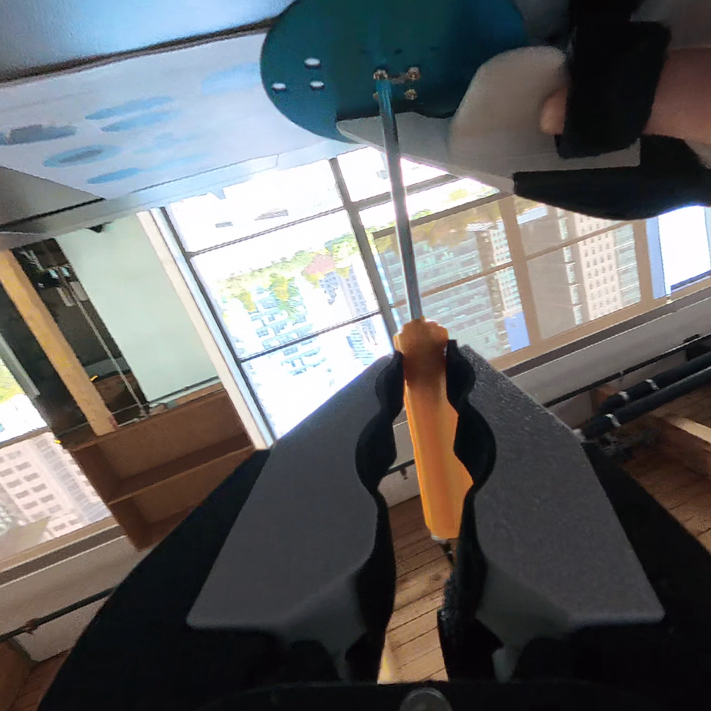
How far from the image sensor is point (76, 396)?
3110 mm

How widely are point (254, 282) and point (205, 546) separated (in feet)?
11.95

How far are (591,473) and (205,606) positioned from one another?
0.07 metres

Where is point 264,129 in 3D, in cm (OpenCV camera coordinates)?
(-6.1, -16.0, 36.7)

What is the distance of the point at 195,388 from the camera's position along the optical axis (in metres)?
3.61

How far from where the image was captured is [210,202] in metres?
3.48

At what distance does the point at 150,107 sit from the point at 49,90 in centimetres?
5.9

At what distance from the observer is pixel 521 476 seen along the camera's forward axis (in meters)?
0.08

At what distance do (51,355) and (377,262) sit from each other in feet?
7.11

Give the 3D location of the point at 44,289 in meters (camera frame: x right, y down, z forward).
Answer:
(-1.837, -0.372, 3.248)

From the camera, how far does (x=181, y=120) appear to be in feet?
0.96

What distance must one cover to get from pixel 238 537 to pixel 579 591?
53 millimetres

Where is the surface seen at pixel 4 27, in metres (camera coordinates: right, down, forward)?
(-0.097, -0.092, 0.161)

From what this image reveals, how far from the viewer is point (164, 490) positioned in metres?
3.46

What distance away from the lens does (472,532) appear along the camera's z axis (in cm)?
7.2

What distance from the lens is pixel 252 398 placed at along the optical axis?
3732mm

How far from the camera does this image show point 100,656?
0.06 metres
